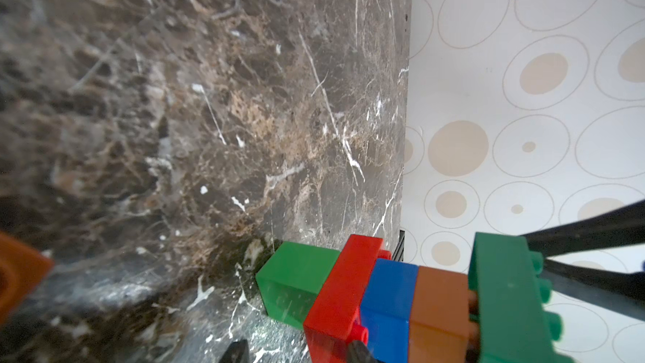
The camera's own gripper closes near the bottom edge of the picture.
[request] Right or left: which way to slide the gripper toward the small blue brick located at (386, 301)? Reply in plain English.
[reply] Compared with the jaws, the small blue brick located at (386, 301) is off to the right.
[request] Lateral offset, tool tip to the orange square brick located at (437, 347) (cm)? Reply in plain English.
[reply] For the fingers to line up with the orange square brick located at (437, 347), the hand should shift 5.4 centimetres right.
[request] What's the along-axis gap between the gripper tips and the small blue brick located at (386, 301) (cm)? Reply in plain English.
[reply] The along-axis distance from the fingertips to the small blue brick located at (386, 301) works out to 1.4 centimetres.
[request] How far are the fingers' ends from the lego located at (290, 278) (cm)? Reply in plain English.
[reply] From the fingertips, the distance to the lego located at (290, 278) comes to 3.8 centimetres.
